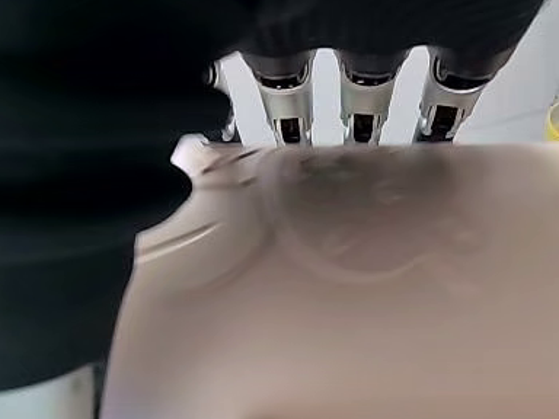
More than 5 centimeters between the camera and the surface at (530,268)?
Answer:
yes
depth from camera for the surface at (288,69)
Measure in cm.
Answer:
9.7
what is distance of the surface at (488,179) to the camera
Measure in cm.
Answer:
9.8
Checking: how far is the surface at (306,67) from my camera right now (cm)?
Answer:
10.2
